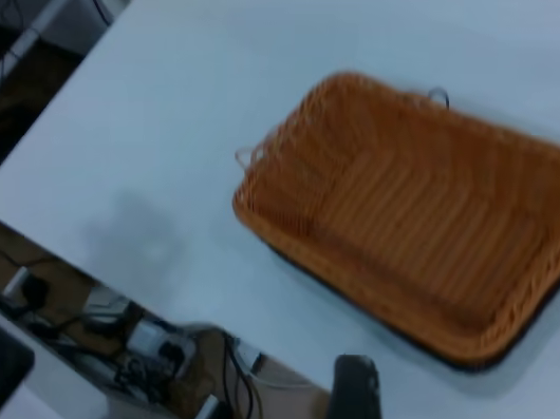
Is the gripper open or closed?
It appears to be open.
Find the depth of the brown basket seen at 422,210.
64.9 cm
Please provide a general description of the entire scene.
An empty brown basket rests on a white tabletop, viewed from above at an angle. Beyond the edge of the table, a number of cables and what appear to be plugs or adapters are visible below. Dark objects, which may be parts of a gripper, intrude at the lower edge and the left side of the image.
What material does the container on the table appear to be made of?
Woven wicker or a similar material.
